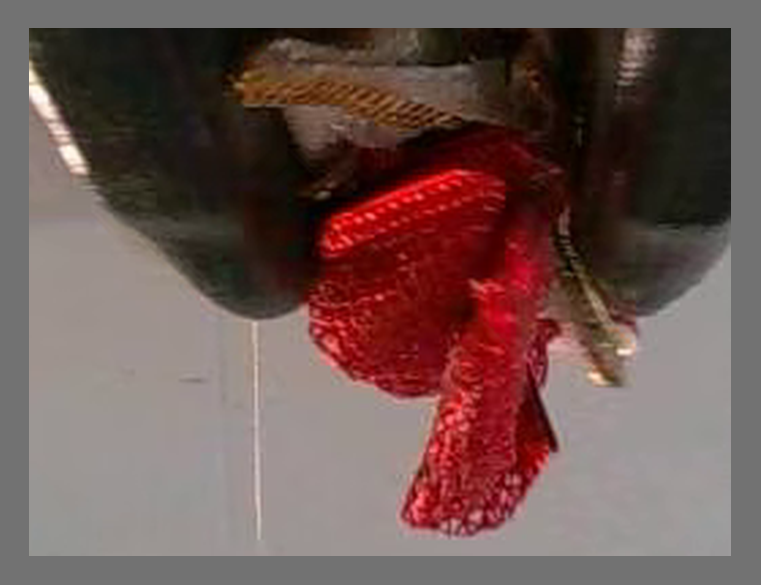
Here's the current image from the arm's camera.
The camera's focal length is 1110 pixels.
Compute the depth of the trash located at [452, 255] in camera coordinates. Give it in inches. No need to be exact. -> Relative to the camera, the trash located at [452, 255] sits at a depth of 3 inches.
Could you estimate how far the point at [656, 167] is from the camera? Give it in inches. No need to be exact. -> Measured from the camera, the point at [656, 167] is 3 inches away.
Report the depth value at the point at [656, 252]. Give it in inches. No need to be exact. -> The point at [656, 252] has a depth from the camera of 3 inches.
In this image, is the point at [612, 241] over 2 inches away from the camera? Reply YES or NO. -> YES
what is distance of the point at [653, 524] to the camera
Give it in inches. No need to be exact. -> From the lens, the point at [653, 524] is about 7 inches away.
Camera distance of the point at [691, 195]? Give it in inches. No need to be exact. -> From the lens, the point at [691, 195] is about 3 inches away.
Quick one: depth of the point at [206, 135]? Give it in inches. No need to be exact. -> From where the picture was taken, the point at [206, 135] is about 3 inches away.
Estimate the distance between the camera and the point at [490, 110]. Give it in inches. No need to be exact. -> The z-distance from the camera to the point at [490, 110] is 3 inches.
